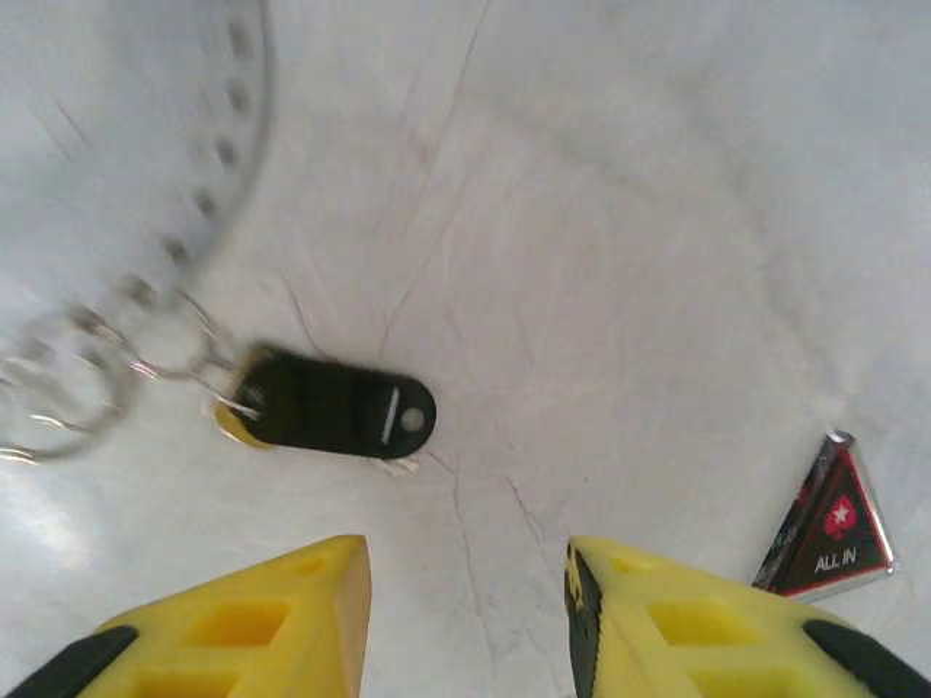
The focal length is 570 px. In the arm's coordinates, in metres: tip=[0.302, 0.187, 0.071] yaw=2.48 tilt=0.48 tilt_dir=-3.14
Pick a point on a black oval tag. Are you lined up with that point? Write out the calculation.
Black oval tag: at (335, 407)
Spot straight below the gripper: (380, 454)
Error right in the picture ≈ -0.010 m
Error up in the picture ≈ 0.013 m
Picture right, in the arm's axes = (cos(yaw), sin(yaw)) = (cos(2.48), sin(2.48)) = (-0.789, 0.614)
Picture up, in the arm's axes = (-sin(yaw), cos(yaw)) = (-0.614, -0.789)
Move = error right × picture right + error up × picture up = -0.010 × (-0.789, 0.614) + 0.013 × (-0.614, -0.789) = (0.000, -0.016) m
Goal = tip + move = (0.302, 0.187) + (0.000, -0.016) = (0.302, 0.171) m
Length of the move = √(0.000² + (-0.016)²) = 0.016 m
Lined up (within 0.02 m)? 0.016 < 0.02, so yes
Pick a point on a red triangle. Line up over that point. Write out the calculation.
Red triangle: at (837, 524)
Spot straight below the gripper: (380, 454)
Error right in the picture ≈ 0.163 m
Error up in the picture ≈ -0.047 m
Picture right, in the arm's axes = (cos(yaw), sin(yaw)) = (cos(2.48), sin(2.48)) = (-0.789, 0.614)
Picture up, in the arm's axes = (-sin(yaw), cos(yaw)) = (-0.614, -0.789)
Move = error right × picture right + error up × picture up = 0.163 × (-0.789, 0.614) + (-0.047) × (-0.614, -0.789) = (-0.100, 0.137) m
Goal = tip + move = (0.302, 0.187) + (-0.100, 0.137) = (0.202, 0.324) m
Length of the move = √((-0.100)² + 0.137²) = 0.170 m
Lined up to begin with (within 0.02 m)? 0.170 ≥ 0.02, so no
